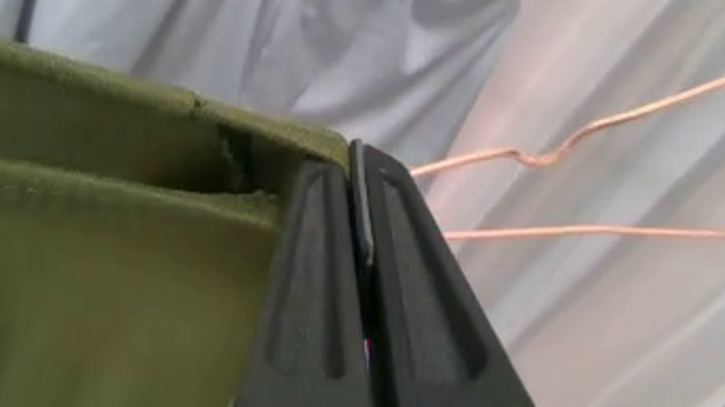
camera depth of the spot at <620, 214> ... 1.146 metres
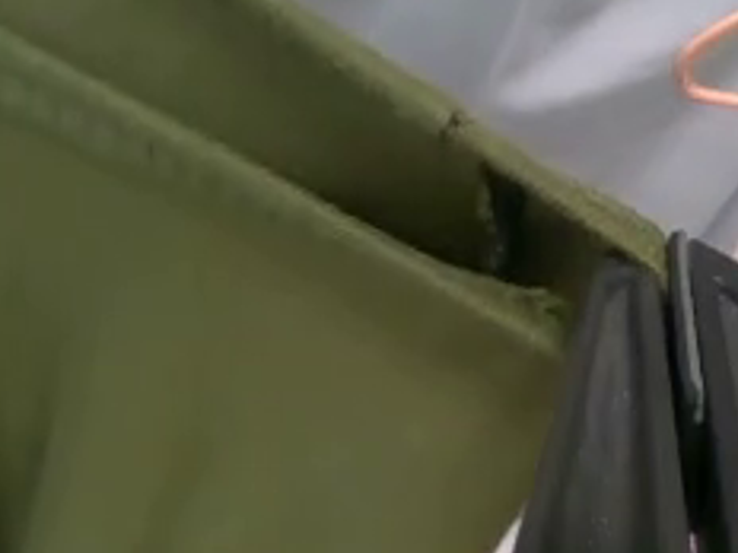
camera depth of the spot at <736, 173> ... 0.604 metres
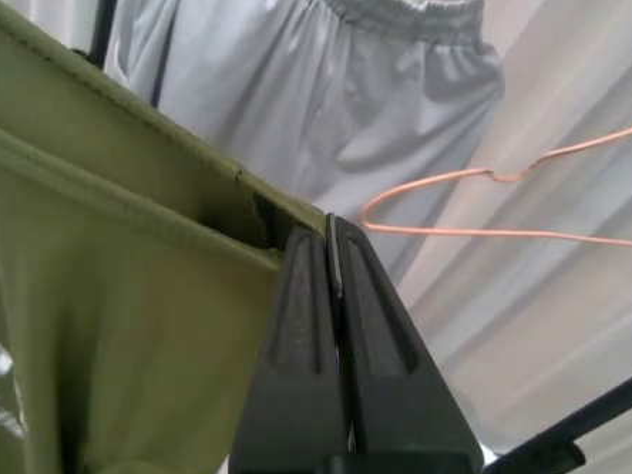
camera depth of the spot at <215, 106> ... 0.409 metres
